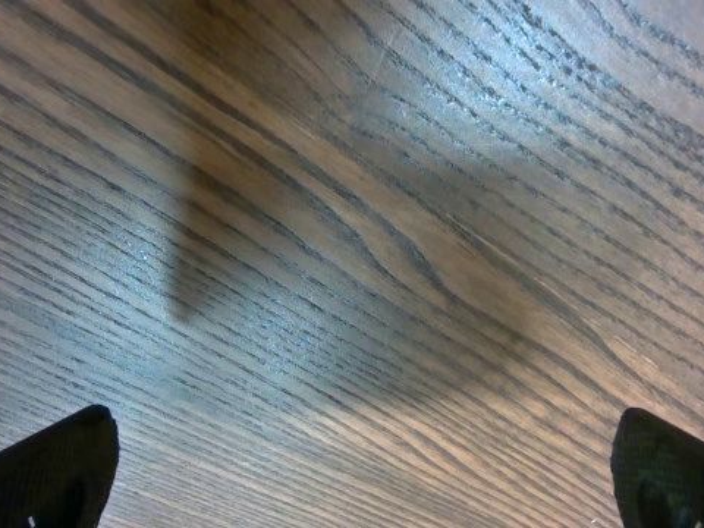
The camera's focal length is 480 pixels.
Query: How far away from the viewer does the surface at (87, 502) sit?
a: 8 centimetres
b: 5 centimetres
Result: a: 8 centimetres
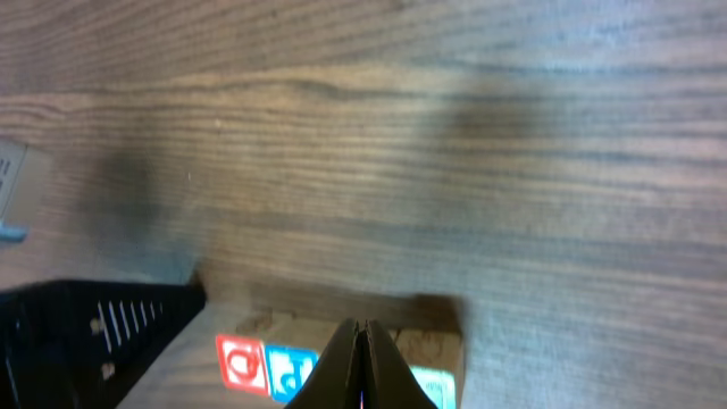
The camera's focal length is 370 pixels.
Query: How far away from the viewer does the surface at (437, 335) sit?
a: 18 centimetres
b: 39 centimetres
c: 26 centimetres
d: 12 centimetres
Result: a: 18 centimetres
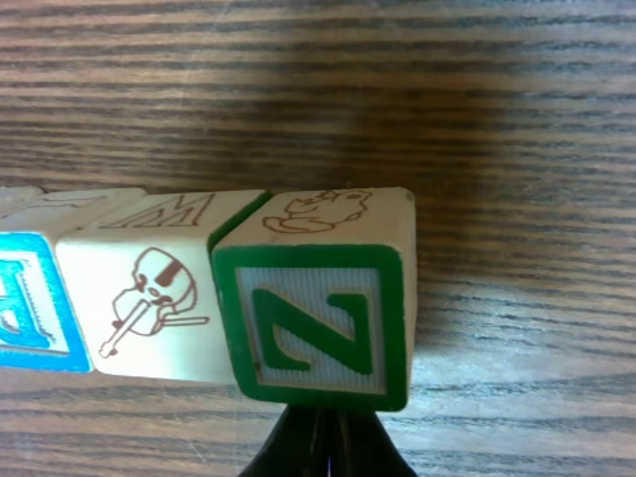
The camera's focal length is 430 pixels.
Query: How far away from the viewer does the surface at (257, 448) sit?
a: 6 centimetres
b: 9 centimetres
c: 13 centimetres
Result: c: 13 centimetres
